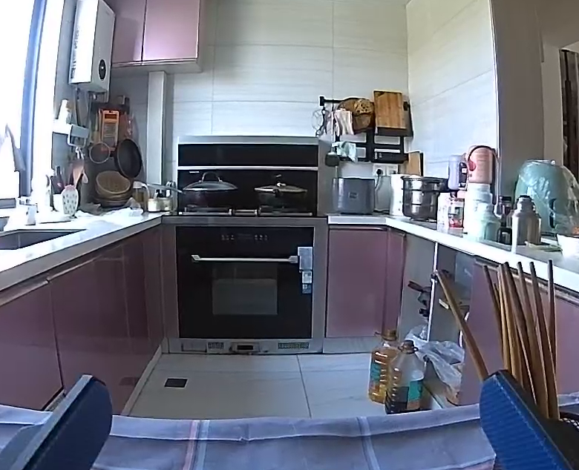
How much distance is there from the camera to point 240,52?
291.6 cm

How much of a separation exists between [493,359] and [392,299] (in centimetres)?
120.0

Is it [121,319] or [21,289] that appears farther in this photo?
[121,319]

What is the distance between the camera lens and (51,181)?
214.7cm

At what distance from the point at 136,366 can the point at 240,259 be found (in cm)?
83.8

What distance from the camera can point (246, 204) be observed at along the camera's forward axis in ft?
8.870

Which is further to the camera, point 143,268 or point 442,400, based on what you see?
point 143,268

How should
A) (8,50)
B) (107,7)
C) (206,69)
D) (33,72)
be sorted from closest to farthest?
(8,50) < (33,72) < (107,7) < (206,69)

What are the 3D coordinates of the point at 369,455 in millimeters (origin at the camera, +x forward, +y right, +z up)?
(389, 75, -207)

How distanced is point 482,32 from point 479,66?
16.9 cm

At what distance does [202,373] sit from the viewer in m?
2.272

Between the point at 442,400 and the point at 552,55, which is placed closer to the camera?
the point at 442,400

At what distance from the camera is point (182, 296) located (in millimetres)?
2497

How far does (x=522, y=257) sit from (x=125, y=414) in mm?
1608

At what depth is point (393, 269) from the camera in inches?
97.39

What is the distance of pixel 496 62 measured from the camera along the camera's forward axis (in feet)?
5.840

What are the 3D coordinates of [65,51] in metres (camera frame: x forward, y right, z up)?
(2.193, -1.251, 1.035)

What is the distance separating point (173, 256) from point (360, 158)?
1.384m

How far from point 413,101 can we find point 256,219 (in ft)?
4.591

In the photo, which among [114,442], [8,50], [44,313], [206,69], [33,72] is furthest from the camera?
[206,69]

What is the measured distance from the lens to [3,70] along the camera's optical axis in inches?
71.83

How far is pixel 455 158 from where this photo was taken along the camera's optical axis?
208.7 cm

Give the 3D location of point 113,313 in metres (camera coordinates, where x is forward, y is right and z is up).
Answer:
(1.623, -0.667, -0.292)
